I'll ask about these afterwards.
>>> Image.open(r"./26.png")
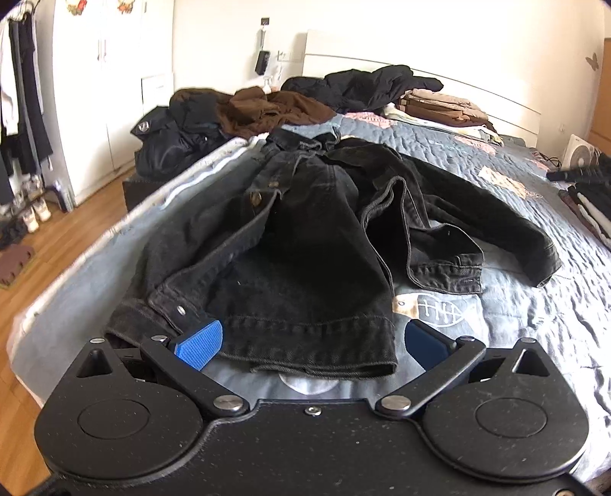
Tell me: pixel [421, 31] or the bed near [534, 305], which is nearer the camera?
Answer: The bed near [534, 305].
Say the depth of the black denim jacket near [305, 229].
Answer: About 33.4 centimetres.
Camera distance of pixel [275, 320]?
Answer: About 25.7 centimetres.
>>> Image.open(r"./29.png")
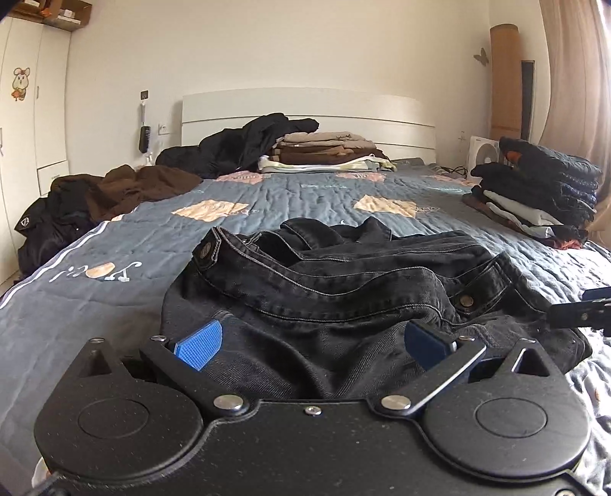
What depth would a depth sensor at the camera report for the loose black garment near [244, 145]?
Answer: About 124.7 centimetres.
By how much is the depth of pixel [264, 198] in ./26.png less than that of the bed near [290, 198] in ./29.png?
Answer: 51.2 centimetres.
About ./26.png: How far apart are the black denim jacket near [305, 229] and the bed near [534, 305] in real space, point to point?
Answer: About 35.2 centimetres.
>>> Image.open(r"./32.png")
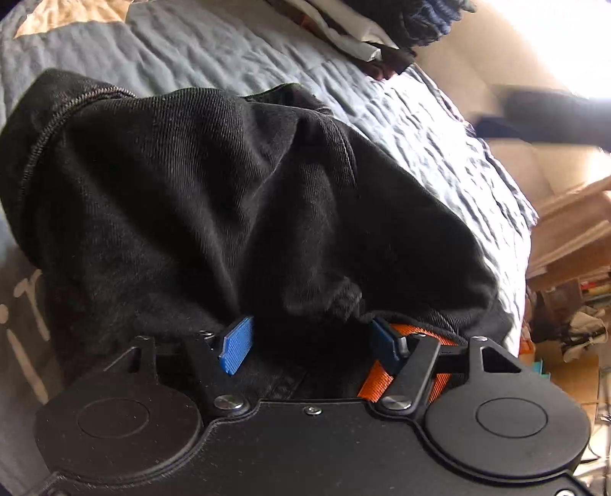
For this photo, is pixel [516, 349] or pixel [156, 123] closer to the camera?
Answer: Pixel [156, 123].
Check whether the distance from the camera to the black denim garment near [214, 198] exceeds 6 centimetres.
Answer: Yes.
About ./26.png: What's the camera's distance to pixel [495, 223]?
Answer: About 41.5 centimetres.
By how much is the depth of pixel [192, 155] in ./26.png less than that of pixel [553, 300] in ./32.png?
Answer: 16.5 centimetres.
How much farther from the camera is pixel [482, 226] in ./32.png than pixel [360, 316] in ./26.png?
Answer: 17.5 centimetres.
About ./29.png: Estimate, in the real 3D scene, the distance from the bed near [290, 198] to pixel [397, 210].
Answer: About 33.0 centimetres.
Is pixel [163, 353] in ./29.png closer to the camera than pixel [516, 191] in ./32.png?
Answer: Yes.
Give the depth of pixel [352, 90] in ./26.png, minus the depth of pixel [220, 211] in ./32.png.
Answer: 117.6 centimetres.
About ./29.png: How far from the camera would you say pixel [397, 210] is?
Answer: About 79.0 centimetres.
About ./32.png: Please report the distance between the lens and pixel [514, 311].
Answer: About 39.4 centimetres.
